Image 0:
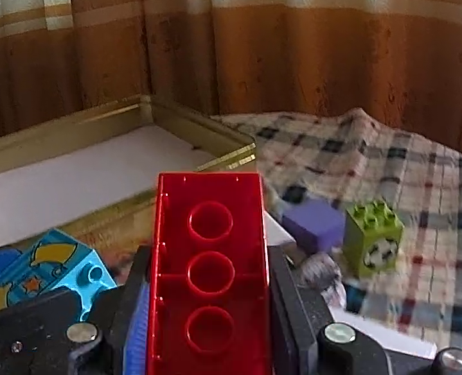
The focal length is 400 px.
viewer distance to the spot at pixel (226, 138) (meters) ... 0.388
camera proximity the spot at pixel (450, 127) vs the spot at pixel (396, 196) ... spot at pixel (396, 196)
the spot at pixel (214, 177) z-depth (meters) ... 0.119
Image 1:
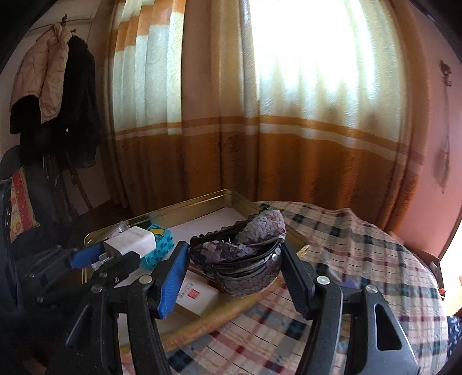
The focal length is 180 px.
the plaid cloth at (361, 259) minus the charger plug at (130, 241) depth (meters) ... 0.082
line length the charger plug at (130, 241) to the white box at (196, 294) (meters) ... 0.089
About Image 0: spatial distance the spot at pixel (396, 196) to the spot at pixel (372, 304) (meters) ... 0.137
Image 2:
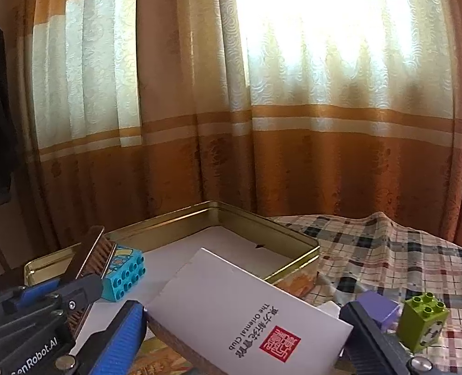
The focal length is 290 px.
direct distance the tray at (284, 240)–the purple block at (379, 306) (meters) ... 0.143
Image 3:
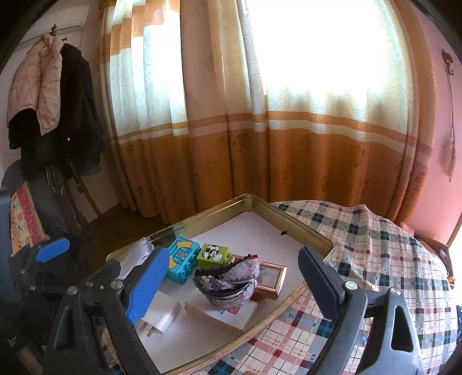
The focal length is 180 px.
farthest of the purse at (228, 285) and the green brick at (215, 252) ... green brick
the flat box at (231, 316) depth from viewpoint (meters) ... 0.162
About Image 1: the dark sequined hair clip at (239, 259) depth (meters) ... 0.100
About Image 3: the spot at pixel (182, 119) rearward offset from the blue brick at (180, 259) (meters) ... 0.528
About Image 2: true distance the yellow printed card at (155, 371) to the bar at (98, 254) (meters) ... 0.095
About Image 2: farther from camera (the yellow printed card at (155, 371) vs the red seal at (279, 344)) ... yellow printed card
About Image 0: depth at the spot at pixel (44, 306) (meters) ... 0.140
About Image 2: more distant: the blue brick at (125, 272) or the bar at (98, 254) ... blue brick
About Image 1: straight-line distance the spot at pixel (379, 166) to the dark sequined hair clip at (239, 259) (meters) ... 0.615
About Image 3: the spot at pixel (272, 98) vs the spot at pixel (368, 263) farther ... spot at pixel (272, 98)
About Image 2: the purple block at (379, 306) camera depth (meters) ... 0.218
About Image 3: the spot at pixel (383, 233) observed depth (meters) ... 0.255
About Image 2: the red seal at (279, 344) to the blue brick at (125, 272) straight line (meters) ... 0.235
